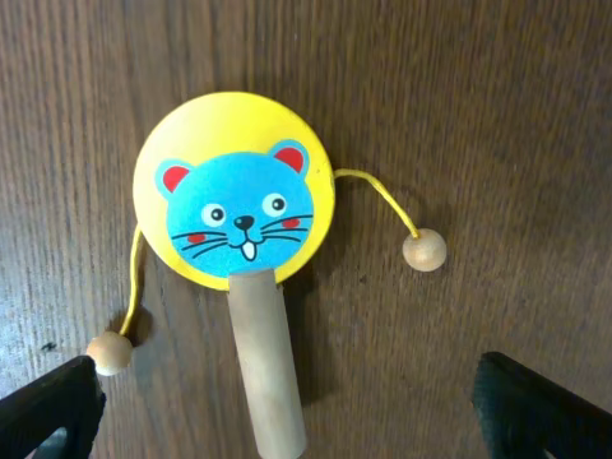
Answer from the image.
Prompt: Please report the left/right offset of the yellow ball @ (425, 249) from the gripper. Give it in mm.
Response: Right 37 millimeters.

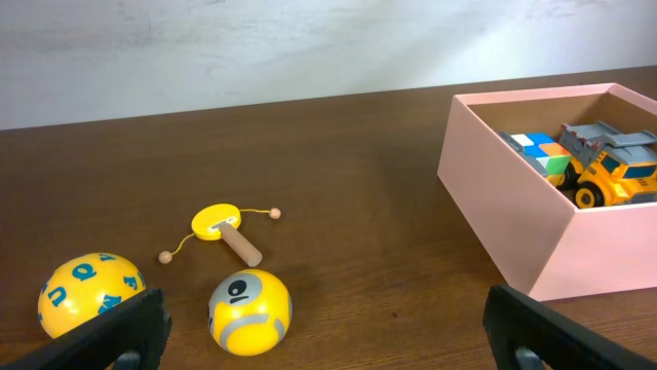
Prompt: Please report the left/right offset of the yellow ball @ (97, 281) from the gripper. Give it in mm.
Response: Left 156 millimeters.

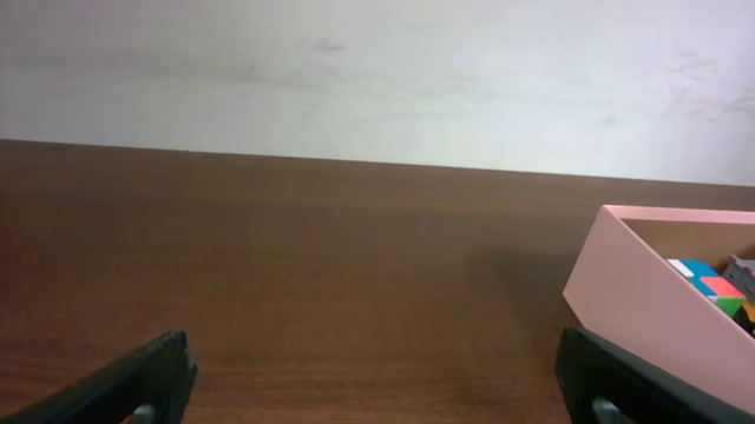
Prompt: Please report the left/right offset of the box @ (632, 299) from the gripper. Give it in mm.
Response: Right 194 millimeters.

